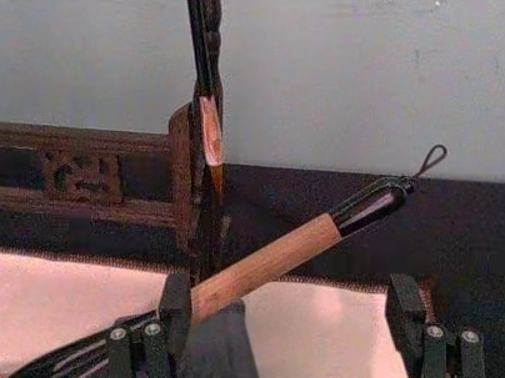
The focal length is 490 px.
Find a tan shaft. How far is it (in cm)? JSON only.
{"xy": [301, 245], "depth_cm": 19.9}
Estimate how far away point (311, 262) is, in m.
0.33
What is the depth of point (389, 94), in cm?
41.5
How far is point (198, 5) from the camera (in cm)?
22.5
